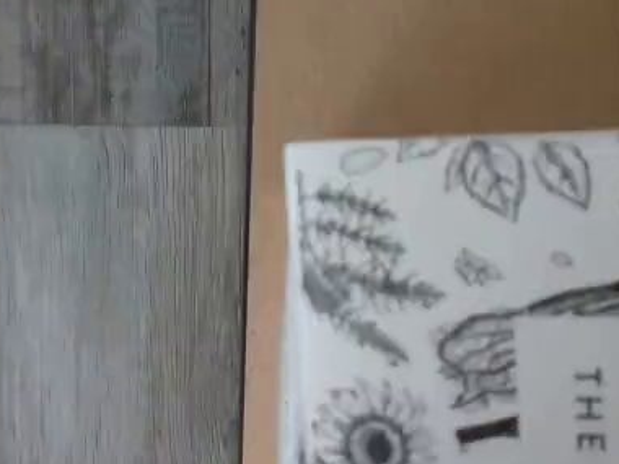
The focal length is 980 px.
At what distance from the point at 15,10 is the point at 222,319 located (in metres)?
0.140

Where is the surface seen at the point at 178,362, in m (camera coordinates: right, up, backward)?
(-0.049, -0.049, -0.369)

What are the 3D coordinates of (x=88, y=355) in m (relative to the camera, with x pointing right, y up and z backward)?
(-0.083, -0.046, -0.366)

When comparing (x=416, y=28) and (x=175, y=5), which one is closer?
(x=416, y=28)

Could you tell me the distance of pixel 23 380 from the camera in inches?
14.35

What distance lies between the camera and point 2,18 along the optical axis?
364mm

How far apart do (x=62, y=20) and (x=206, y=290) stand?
4.55 inches

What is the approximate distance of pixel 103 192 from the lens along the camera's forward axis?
1.203ft

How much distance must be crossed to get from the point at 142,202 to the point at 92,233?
2.2 cm

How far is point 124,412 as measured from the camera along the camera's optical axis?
0.367 meters

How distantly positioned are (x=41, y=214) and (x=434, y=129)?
0.156 metres

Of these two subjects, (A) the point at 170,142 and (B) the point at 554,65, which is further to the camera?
(A) the point at 170,142

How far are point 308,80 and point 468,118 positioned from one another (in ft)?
0.162

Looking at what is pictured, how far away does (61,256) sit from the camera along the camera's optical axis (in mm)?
366

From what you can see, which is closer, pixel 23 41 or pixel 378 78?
pixel 378 78

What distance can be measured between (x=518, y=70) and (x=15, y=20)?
18.8 cm

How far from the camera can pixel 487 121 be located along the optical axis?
0.299m

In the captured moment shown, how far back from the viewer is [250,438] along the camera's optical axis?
29.7 cm

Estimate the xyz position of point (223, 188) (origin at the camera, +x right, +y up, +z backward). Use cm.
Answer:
(-3.2, 1.7, -37.0)

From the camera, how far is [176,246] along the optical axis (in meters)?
0.369

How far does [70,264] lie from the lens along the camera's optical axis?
36.6 centimetres
